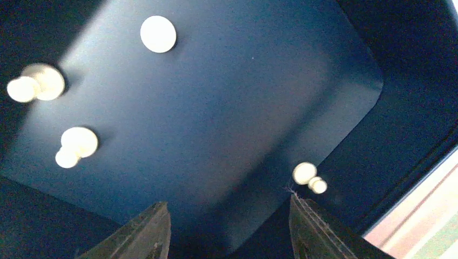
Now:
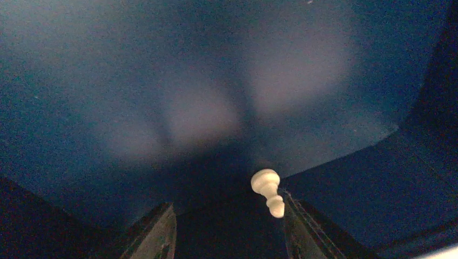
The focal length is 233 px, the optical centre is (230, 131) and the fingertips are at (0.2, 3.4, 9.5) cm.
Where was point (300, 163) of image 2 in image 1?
[327, 145]
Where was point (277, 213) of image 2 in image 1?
[319, 189]
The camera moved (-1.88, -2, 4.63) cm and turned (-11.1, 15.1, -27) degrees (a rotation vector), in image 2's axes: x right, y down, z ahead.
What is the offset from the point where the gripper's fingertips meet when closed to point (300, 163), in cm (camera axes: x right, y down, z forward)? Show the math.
Same point in image 1: (327, 145)
Lens distortion: small
Corrected for the turn = (327, 145) rotated by (11.1, -15.1, 27) degrees = (257, 128)
Disparity in x = 257 - 300 = -43 px
Pixels from centre = 257 - 230 = 27 px
Depth = (focal length × move right - pixels from centre × move ahead) / disparity = (233 × (-1.88) - 27 × 4.63) / (-43) = (-438.04 - 125.01) / (-43) = -563.05 / (-43) = 13.1 cm
Right of the camera = (x - centre x) × depth / focal length = (300 - 230) × 13.1 / 233 = 3.9 cm
Down from the camera = (y - centre y) × depth / focal length = (163 - 131) × 13.1 / 233 = 1.8 cm
Offset = (right, down, depth) - fingertips = (3.9, 1.8, 13.1) - (0.2, 3.4, 9.5) = (3.7, -1.6, 3.6) cm
Between the fingers? no
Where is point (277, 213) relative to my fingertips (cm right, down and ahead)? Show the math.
Same point in image 1: (319, 189)
Lens distortion: small
Corrected for the turn = (319, 189) rotated by (11.1, -15.1, 27) degrees = (231, 160)
Disparity in y = 160 - 213 = -53 px
Pixels from centre = 160 - 131 = 29 px
Depth = (focal length × move down - pixels from centre × move ahead) / disparity = (233 × (-2) - 29 × 4.63) / (-53) = (-466 - 134.27) / (-53) = -600.27 / (-53) = 11.3 cm
Right of the camera = (x - centre x) × depth / focal length = (277 - 230) × 11.3 / 233 = 2.3 cm
Down from the camera = (y - centre y) × depth / focal length = (213 - 131) × 11.3 / 233 = 4.0 cm
Offset = (right, down, depth) - fingertips = (2.3, 4.0, 11.3) - (0.2, 3.4, 9.5) = (2.1, 0.6, 1.8) cm
Between the fingers? maybe
